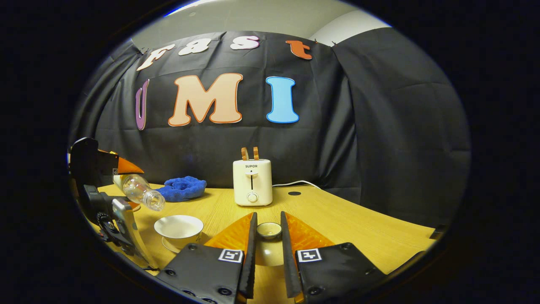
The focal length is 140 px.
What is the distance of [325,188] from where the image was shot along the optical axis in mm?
698

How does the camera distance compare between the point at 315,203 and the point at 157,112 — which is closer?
the point at 315,203

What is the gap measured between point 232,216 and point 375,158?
2.171 ft

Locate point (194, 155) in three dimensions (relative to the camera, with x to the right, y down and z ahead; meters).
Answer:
(-0.380, 0.002, 0.614)

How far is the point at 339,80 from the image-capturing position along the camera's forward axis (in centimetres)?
67.7

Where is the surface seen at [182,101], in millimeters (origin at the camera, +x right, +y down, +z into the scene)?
(-458, -319, 555)

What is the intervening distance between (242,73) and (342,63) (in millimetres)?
728

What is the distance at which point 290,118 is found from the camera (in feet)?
2.210

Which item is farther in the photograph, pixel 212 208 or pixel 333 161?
pixel 333 161

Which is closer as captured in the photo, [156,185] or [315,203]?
[315,203]

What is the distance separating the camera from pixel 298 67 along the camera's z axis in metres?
0.695

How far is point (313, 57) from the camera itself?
2.352 ft

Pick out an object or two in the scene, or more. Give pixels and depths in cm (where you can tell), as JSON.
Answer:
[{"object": "blue cloth", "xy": [182, 188], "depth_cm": 47.1}, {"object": "white teacup lid", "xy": [265, 253]}, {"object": "cream toaster", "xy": [251, 181], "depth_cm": 42.9}, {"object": "wooden table", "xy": [337, 223], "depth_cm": 26.4}, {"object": "bottle", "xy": [141, 193]}]

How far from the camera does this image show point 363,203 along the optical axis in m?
0.566

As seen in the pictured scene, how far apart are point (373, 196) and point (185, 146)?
99.4 cm

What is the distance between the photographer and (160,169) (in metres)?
0.567

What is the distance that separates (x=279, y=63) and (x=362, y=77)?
52.2 centimetres

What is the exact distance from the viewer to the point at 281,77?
67.3cm
